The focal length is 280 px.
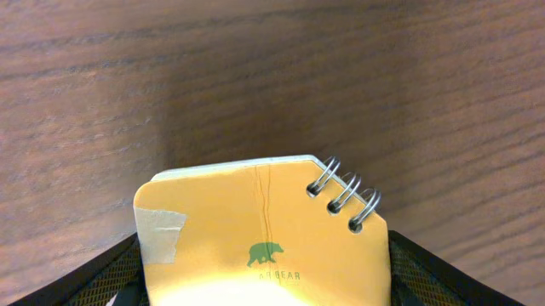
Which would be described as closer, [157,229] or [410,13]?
[157,229]

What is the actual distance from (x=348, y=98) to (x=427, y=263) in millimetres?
61

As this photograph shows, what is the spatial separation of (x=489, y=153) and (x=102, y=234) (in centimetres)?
15.3

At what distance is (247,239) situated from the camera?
0.08 metres

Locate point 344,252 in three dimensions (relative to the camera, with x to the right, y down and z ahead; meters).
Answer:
(0.023, 0.030, 0.083)

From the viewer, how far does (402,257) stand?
0.07 m

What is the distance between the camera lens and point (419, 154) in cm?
10.6

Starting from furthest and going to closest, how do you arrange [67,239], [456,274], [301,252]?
1. [67,239]
2. [301,252]
3. [456,274]

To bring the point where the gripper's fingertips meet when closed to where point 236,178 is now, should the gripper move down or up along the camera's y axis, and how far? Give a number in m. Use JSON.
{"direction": "up", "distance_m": 0.026}

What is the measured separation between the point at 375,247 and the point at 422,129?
51 millimetres

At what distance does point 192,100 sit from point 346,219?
0.07 metres

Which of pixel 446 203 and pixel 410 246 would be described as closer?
pixel 410 246

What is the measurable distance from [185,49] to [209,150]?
3.8 centimetres

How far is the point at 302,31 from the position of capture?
0.10 m

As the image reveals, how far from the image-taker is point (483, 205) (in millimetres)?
109

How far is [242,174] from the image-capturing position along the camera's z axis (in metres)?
0.09

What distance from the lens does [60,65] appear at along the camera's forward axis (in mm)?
100

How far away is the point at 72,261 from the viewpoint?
106 mm

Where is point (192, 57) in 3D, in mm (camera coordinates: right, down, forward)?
(-28, -35, 101)

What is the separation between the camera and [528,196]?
10.9 centimetres

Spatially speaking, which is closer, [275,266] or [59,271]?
[275,266]

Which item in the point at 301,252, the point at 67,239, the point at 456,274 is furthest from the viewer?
the point at 67,239

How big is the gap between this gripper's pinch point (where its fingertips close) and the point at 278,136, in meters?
0.04

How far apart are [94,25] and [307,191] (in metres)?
0.10

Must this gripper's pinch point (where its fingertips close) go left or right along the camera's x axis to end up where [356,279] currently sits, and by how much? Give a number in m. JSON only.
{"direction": "right", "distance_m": 0.026}

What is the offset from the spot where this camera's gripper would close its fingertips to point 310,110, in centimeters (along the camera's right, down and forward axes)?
(1.5, -5.0, 0.9)

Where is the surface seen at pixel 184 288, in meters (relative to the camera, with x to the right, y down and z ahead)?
(-0.024, 0.039, 0.078)
